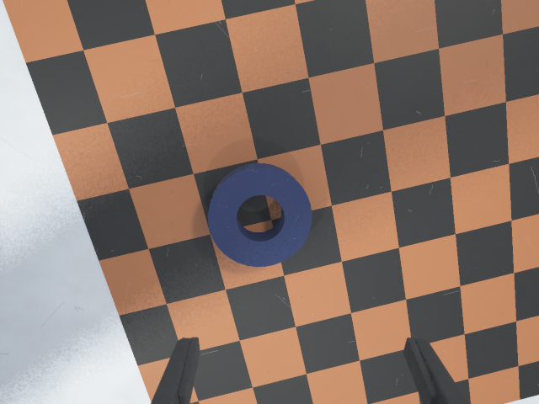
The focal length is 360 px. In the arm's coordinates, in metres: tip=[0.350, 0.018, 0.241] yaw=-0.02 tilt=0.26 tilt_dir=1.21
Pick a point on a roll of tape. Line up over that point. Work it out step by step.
Roll of tape: pixel (264, 241)
Going straight down, the gripper lands at: (265, 214)
Error right in the picture: about -0.002 m
Error up in the picture: about -0.014 m
Picture right, in the arm's axes = (cos(yaw), sin(yaw)) = (cos(-0.02), sin(-0.02)) = (1.000, -0.020)
Picture up, in the arm's axes = (-sin(yaw), cos(yaw)) = (0.020, 1.000)
Move = error right * picture right + error up * picture up = -0.002 * (1.000, -0.020) + (-0.014) * (0.020, 1.000) = (-0.002, -0.014) m
New position = tip + move = (0.350, 0.018) + (-0.002, -0.014) = (0.348, 0.004) m
Distance to move = sqrt((-0.002)^2 + (-0.014)^2) = 0.014 m
Lined up to begin with (within 0.02 m)? 0.014 < 0.02, so yes
